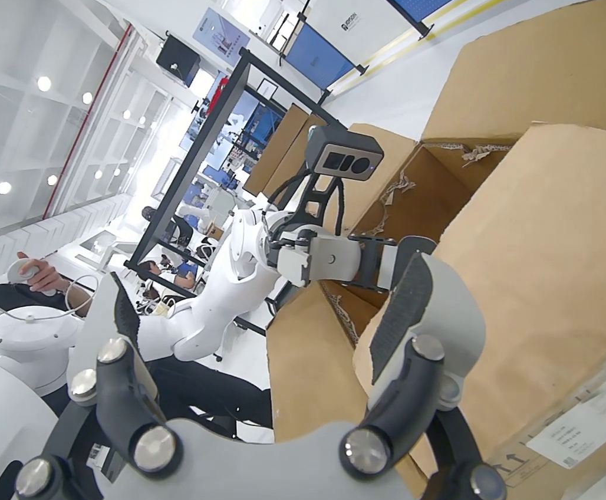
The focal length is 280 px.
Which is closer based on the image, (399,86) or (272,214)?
(272,214)

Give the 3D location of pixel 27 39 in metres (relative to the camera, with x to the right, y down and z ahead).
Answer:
(-3.367, -2.586, 2.877)

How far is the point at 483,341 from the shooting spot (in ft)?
0.266

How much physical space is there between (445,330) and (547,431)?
0.151 m

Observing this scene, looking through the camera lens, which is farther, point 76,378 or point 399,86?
point 399,86

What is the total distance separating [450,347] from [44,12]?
17.175ft

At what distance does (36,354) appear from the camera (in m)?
0.369

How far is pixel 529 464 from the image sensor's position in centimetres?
18.0

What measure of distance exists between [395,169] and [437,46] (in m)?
2.496

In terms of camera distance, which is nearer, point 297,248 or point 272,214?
point 297,248

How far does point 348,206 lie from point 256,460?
0.412m

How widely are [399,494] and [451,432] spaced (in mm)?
32

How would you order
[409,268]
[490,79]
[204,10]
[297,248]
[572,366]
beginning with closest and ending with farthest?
[409,268] < [572,366] < [297,248] < [490,79] < [204,10]

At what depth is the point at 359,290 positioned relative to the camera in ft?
1.495

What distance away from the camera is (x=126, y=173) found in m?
5.215

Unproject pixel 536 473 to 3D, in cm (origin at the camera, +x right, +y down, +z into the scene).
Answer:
(15.2, 14.5, 18.8)

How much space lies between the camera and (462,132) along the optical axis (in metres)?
0.308

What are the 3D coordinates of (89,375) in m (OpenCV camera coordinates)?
(-0.058, 0.035, 0.073)

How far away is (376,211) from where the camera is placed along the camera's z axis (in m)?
0.423

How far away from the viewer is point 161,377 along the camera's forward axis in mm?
820

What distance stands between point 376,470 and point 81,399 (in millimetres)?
72

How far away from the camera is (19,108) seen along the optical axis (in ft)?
10.278

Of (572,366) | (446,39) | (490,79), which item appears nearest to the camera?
(572,366)
